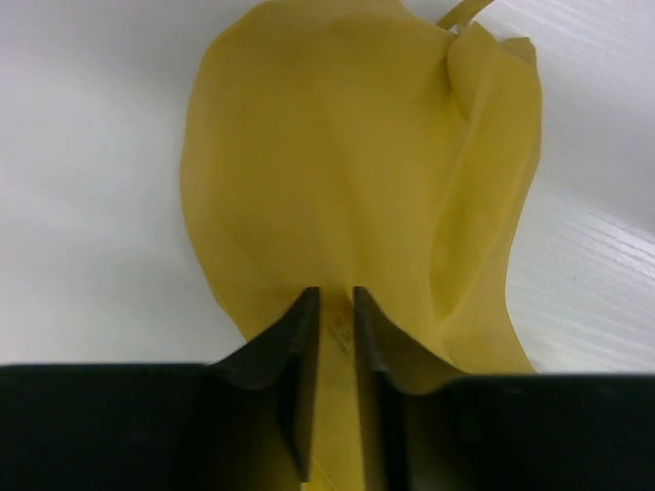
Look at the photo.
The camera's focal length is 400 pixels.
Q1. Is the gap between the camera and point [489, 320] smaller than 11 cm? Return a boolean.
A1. false

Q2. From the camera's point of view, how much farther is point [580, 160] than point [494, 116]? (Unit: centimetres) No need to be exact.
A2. 4

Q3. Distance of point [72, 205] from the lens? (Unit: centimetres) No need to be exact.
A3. 17

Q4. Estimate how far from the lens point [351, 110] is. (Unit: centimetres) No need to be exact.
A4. 14

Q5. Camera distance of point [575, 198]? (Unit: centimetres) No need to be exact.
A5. 19

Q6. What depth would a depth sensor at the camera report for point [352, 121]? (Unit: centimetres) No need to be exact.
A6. 14

